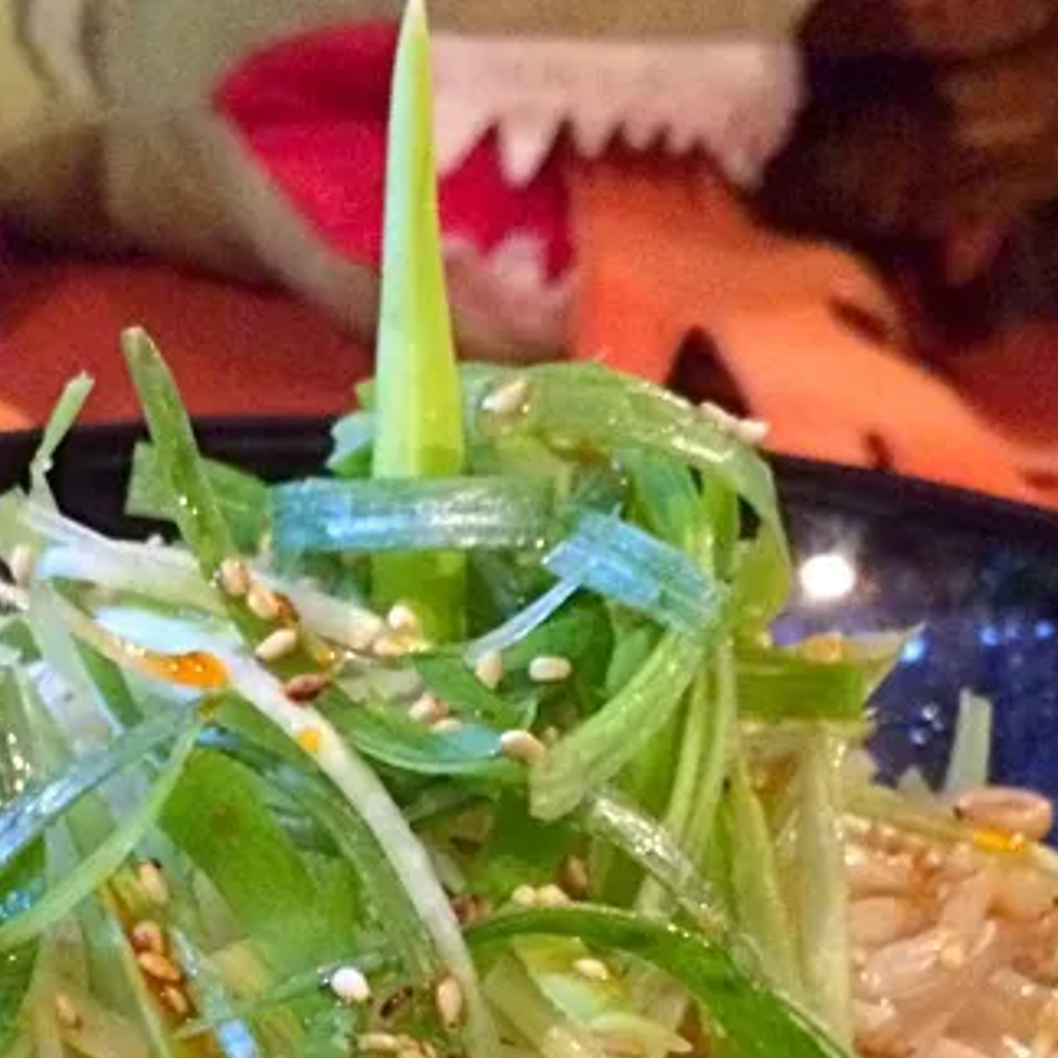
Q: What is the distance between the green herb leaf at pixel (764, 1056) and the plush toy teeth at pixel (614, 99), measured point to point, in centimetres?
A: It's about 18.3 cm.
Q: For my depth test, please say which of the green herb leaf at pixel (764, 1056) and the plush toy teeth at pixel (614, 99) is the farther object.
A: I'd go with the plush toy teeth.
